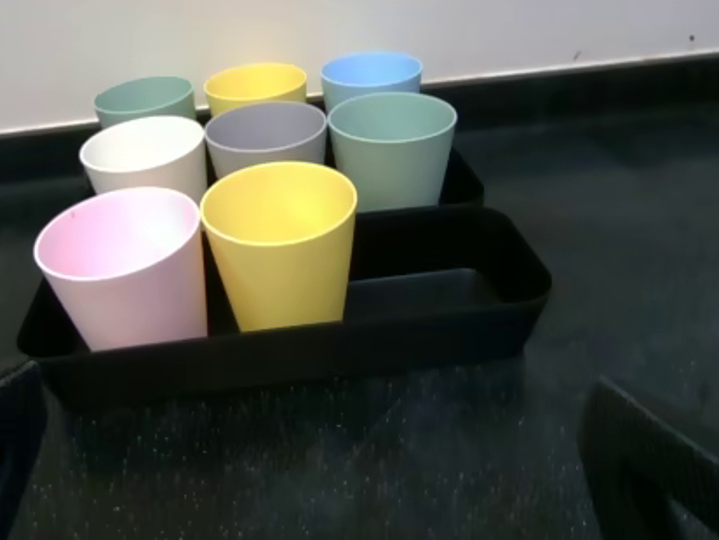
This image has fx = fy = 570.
If a robot that mixes up left and right were told to grab the one on the left in this view, which of the grey cup seen at (x=268, y=131) or the pink cup seen at (x=117, y=246) would it grab?
=> The grey cup
Turn the image upside down: which of the grey cup seen at (x=268, y=131) or the pink cup seen at (x=117, y=246) would now appear higher?
=> The pink cup
Which direction, left or right as seen by the camera, moves the pink cup seen at (x=117, y=246) horizontally farther from the grey cup seen at (x=268, y=131)?
=> Left
